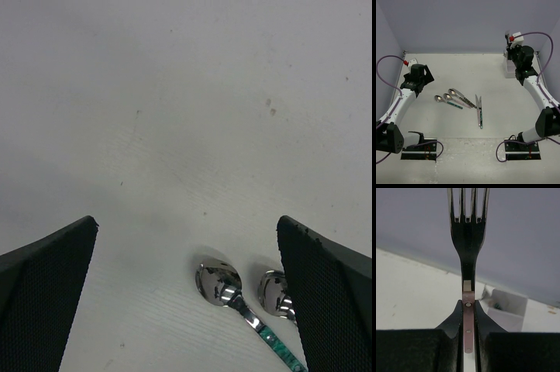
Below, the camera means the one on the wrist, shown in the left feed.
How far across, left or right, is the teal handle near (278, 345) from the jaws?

9 cm right

